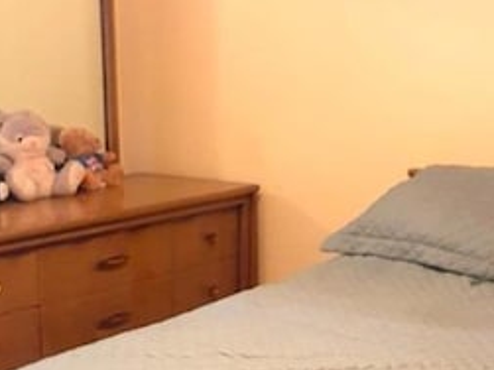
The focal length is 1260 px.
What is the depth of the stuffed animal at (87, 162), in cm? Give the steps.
Edges: (55, 129), (111, 185)
Actual size ≈ 24.3 cm
Size in pixels = √((111 − 55)² + (185 − 129)²) = 79 px
Distance from the camera = focal length × actual size / size in pixels = 1260 × 24.3 / 79 = 387.6 cm
